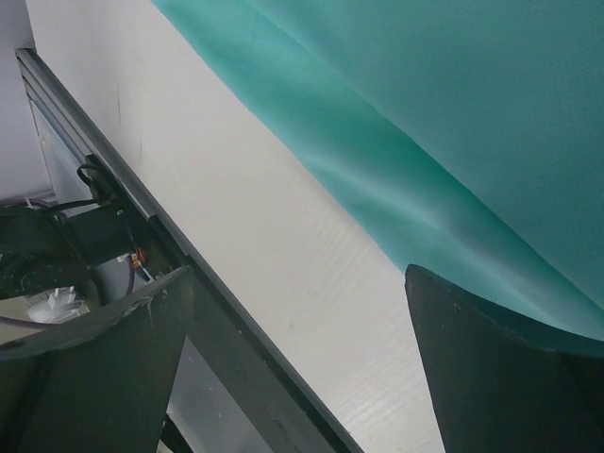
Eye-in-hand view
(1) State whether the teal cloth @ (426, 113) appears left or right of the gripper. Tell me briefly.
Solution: Should be right.
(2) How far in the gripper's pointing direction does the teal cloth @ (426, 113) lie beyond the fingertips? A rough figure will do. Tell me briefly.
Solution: 0.05m forward.
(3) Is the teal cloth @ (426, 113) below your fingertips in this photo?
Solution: No.
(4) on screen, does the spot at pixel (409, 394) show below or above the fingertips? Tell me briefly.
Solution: The spot at pixel (409, 394) appears below the fingertips in the picture.
